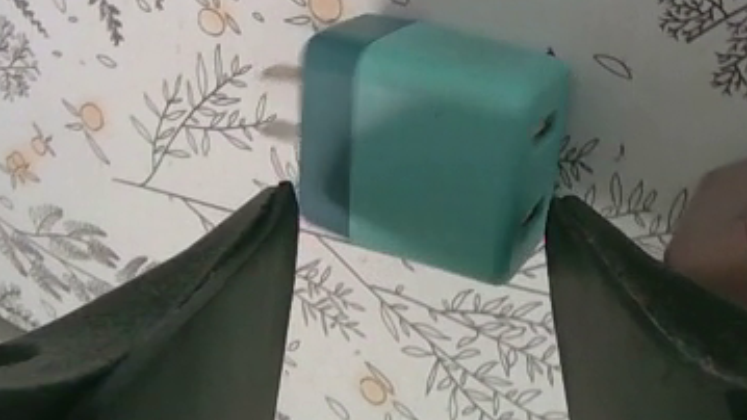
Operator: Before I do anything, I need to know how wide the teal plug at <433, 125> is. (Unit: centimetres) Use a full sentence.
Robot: Edge to edge, the teal plug at <433, 125> spans 4.9 cm.
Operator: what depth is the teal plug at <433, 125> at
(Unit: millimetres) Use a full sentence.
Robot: Looking through the camera, the teal plug at <433, 125> is about 142 mm away.
